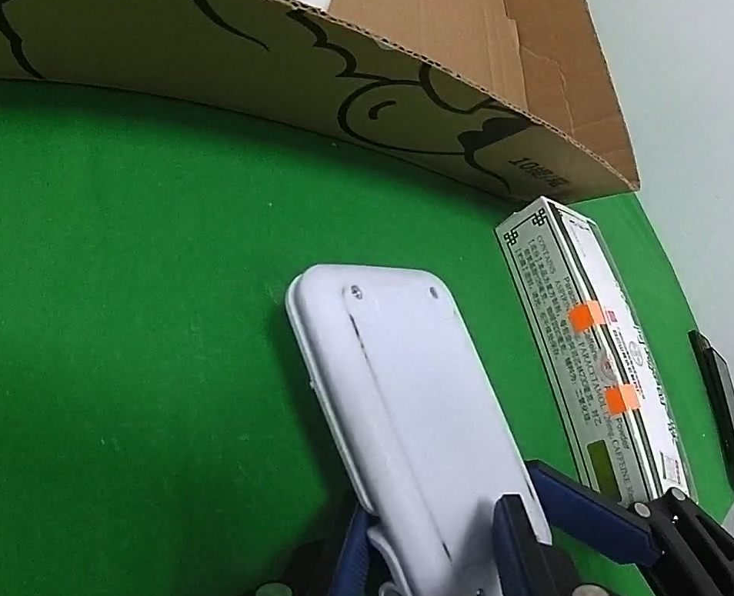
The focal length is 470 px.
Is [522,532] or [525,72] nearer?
[522,532]

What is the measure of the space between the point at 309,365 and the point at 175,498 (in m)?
0.048

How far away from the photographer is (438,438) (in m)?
0.119

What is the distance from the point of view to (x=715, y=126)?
1.697ft

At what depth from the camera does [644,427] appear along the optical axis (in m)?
0.179

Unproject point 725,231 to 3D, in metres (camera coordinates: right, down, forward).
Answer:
(0.469, -0.113, 0.501)

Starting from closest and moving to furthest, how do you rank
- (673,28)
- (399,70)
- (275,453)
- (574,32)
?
(275,453) → (399,70) → (574,32) → (673,28)

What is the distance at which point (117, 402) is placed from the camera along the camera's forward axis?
104mm

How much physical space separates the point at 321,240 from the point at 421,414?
0.076 meters

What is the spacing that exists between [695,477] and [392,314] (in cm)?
34.1

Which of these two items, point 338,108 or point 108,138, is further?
point 338,108

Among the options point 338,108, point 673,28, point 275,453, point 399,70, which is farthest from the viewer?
point 673,28

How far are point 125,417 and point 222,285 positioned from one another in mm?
48

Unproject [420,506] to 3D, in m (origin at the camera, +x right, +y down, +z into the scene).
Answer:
(0.012, 0.049, 0.105)

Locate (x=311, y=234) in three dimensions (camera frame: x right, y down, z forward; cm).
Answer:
(-1.9, -2.2, 16.6)

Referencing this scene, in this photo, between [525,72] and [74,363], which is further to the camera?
[525,72]

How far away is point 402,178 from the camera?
215 mm

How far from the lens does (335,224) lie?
0.574 feet

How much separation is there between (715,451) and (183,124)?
0.506m

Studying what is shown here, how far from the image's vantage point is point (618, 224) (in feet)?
1.417

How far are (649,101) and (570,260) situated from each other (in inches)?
23.71

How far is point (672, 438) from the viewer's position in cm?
19.2

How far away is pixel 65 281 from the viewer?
0.108m
